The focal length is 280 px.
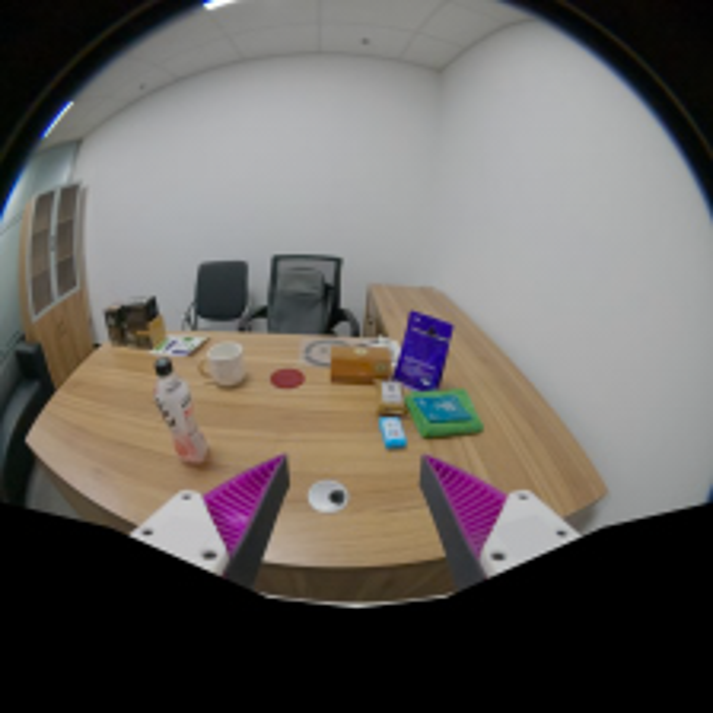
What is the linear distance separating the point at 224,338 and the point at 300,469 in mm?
604

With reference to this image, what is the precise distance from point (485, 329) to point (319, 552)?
113.2cm

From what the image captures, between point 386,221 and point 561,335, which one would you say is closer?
point 561,335

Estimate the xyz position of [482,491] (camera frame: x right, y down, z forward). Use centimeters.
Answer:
(5.8, 6.3, 10.8)

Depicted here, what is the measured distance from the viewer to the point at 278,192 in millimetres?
1601

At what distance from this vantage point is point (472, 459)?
0.51 metres

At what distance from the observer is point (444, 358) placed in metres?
0.67

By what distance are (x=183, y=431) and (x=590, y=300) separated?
1.01 metres

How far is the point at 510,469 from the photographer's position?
1.578 ft

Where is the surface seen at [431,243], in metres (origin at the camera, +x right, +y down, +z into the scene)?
(0.518, -0.781, 1.785)

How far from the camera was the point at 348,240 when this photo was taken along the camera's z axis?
1806 mm

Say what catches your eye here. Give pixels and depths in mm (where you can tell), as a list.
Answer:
- small red dish (288, 374): 731 mm
- upright purple sign (424, 351): 686 mm
- white cup (224, 367): 607 mm
- wooden table (319, 424): 577 mm
- wooden cabinet (58, 272)
- green book (453, 428): 563 mm

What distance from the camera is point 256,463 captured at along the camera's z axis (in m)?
0.46

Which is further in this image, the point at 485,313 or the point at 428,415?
the point at 485,313

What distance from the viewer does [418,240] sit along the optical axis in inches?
72.24

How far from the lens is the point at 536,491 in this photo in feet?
1.38

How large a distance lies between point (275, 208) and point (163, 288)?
111.4 cm
